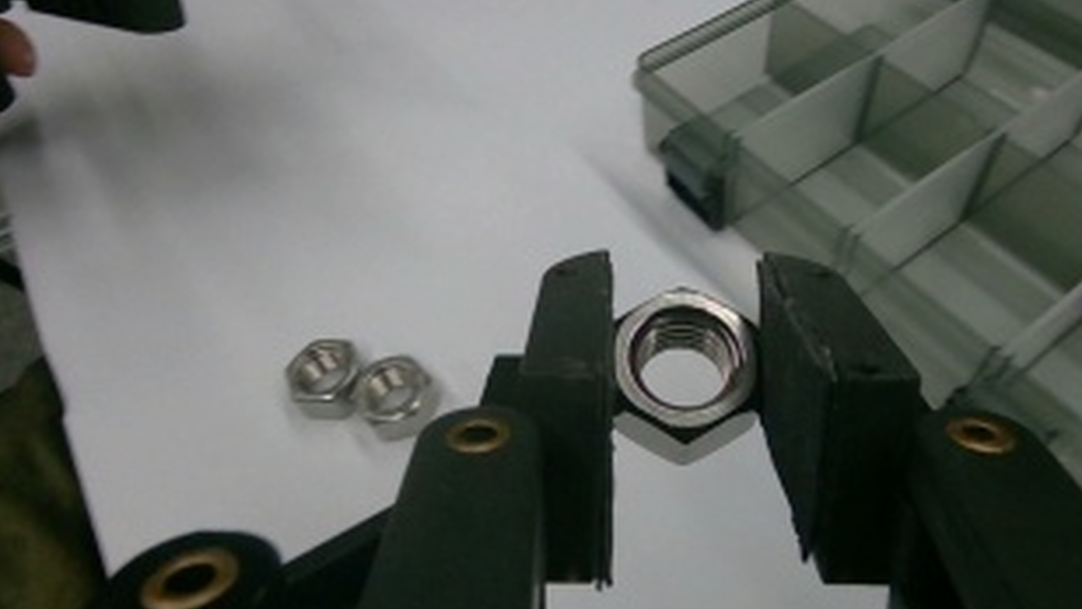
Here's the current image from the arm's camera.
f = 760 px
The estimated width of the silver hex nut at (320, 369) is 1.8 cm.
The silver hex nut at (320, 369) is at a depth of 22.7 cm.
